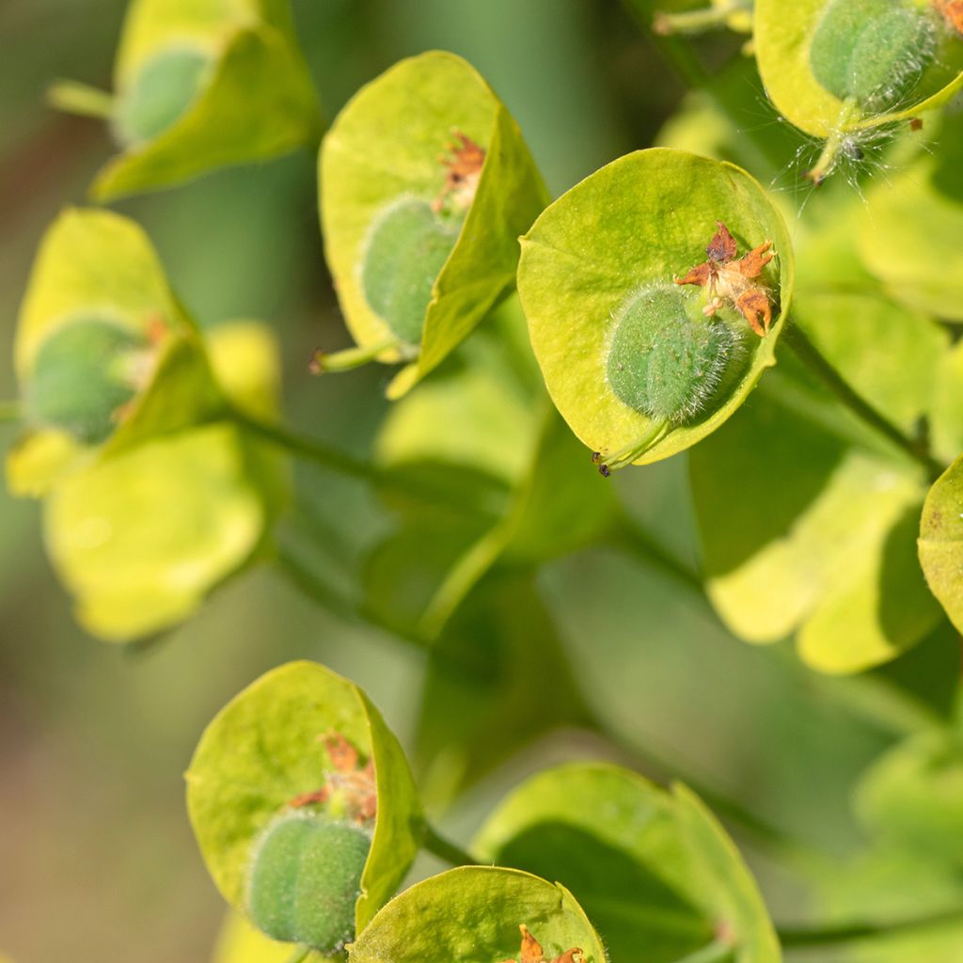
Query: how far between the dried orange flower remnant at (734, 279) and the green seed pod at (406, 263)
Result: 17 mm
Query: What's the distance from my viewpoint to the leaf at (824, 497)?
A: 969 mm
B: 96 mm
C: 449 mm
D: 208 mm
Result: B
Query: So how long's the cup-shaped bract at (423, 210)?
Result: 16 mm
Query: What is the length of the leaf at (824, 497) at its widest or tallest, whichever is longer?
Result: 18 mm
